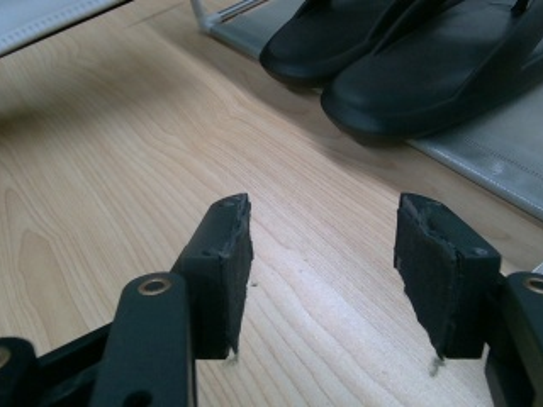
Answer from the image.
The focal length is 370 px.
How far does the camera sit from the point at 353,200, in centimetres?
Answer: About 24.1 cm from the camera.
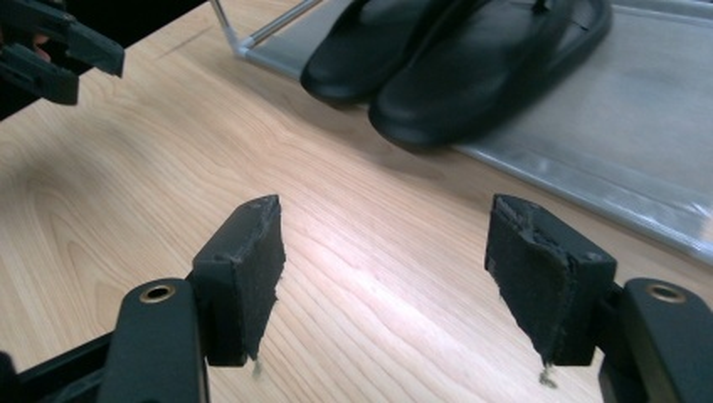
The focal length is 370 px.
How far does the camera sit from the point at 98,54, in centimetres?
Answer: About 27.3 cm from the camera.
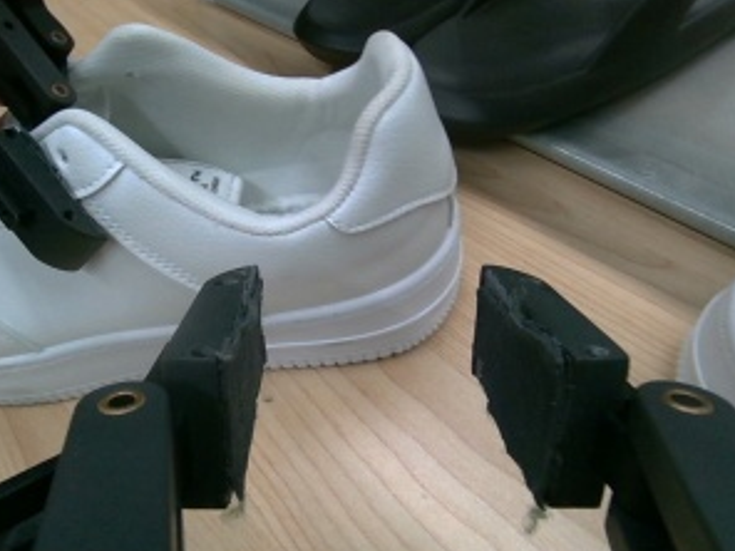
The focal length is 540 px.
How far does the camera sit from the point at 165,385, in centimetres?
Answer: About 7.0 cm from the camera.
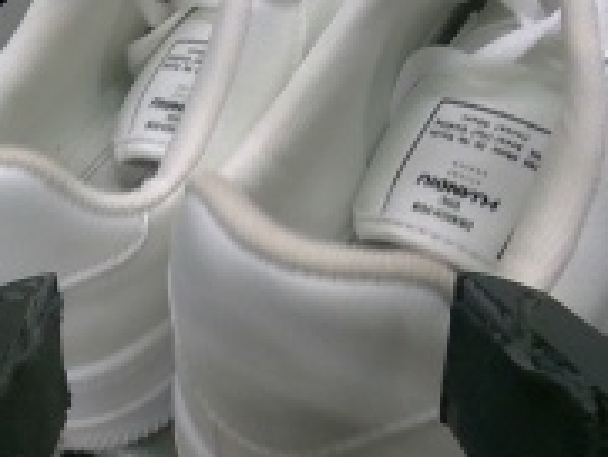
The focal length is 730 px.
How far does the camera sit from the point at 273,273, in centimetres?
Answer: About 13.0 cm from the camera.
